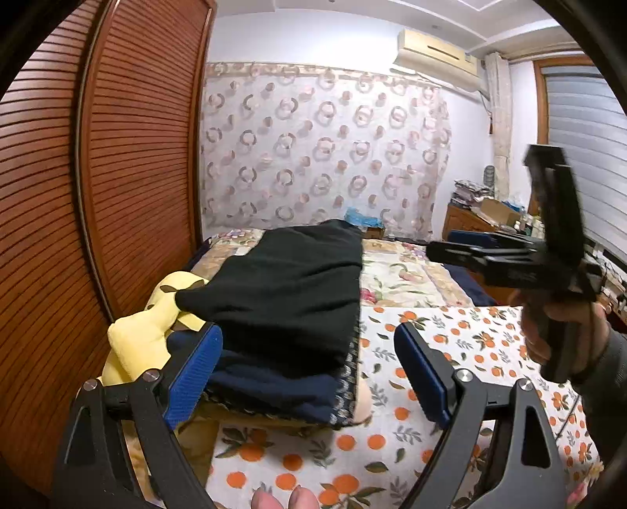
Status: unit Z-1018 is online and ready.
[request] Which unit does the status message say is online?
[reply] Unit Z-1018
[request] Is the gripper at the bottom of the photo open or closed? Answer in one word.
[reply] Open
[request] depth of the spot at (470, 223)
[reply] about 166.9cm
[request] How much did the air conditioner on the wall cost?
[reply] The photo can't show that.
[request] For this image, determine the depth of the yellow plush toy at (145, 333).
[reply] about 34.8cm
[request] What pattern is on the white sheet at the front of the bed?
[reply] It has a print of orange fruit-like shapes and leaves.
